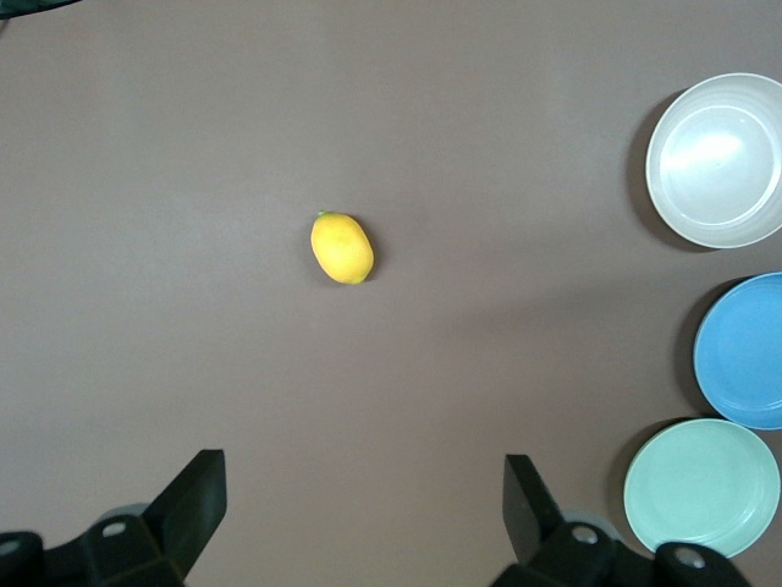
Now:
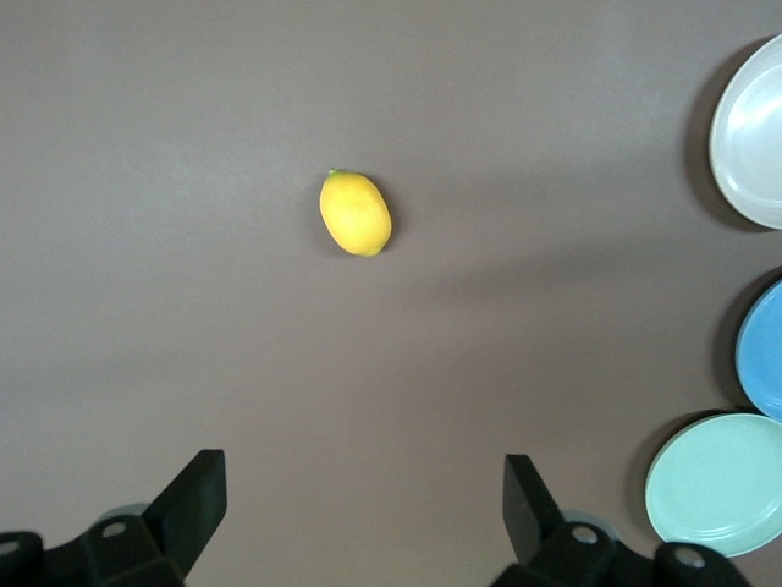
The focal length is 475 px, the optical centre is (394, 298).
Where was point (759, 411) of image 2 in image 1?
[722, 416]
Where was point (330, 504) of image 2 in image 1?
[328, 518]
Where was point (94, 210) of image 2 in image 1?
[120, 254]
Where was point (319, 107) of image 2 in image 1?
[310, 160]
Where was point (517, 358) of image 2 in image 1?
[494, 374]
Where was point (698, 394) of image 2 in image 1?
[666, 403]
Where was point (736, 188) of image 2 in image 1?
[675, 215]
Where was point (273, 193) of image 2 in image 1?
[271, 234]
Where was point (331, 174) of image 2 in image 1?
[320, 215]
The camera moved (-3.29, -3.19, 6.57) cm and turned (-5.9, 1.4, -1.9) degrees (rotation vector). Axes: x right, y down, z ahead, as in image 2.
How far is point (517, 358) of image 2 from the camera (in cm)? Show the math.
Same point in image 1: (494, 374)
Lens distortion: small
Without the rotation = (494, 374) rotated by (5.9, -1.4, 1.9) degrees = (479, 327)
Shift in x = 479 - 517 = -38 px
Pixels from centre = 479 - 394 = 85 px
Depth = (focal length × move right - pixels from centre × move ahead) / shift = (475 × (-3.29) - 85 × 6.57) / (-38) = (-1562.75 - 558.45) / (-38) = -2121.2 / (-38) = 55.8 cm
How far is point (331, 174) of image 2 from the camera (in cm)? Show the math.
Same point in image 1: (320, 215)
Lens distortion: small
Without the rotation = (320, 215) rotated by (5.9, -1.4, 1.9) degrees = (310, 160)
Shift in x = 310 - 331 = -21 px
Pixels from centre = 310 - 394 = -84 px
Depth = (focal length × move right - pixels from centre × move ahead) / shift = (475 × (-3.29) - (-84) × 6.57) / (-21) = (-1562.75 - (-551.88)) / (-21) = -1010.87 / (-21) = 48.1 cm
